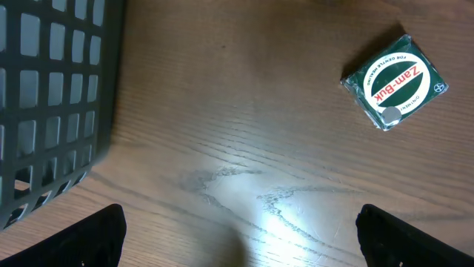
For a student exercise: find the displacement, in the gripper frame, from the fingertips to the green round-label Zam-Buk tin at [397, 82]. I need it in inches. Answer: 5.7 inches to the right, 0.7 inches up and 5.6 inches forward to get there.
